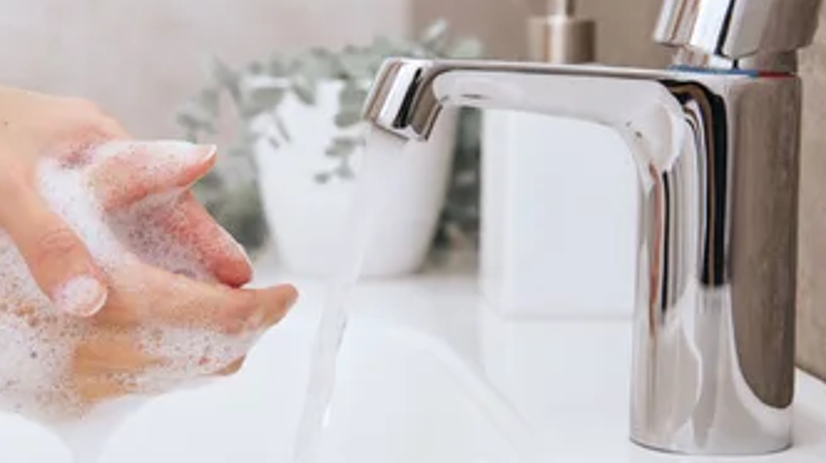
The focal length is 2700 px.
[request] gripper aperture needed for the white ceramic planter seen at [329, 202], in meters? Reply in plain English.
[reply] A gripper closing on the white ceramic planter seen at [329, 202] needs an opening of about 0.09 m.
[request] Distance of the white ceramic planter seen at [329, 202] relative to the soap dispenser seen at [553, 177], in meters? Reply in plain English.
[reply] Measured in 3D, the distance from the soap dispenser seen at [553, 177] to the white ceramic planter seen at [329, 202] is 0.16 m.
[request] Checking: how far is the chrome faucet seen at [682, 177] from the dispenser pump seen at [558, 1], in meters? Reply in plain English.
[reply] distance from the chrome faucet seen at [682, 177] to the dispenser pump seen at [558, 1] is roughly 0.29 m
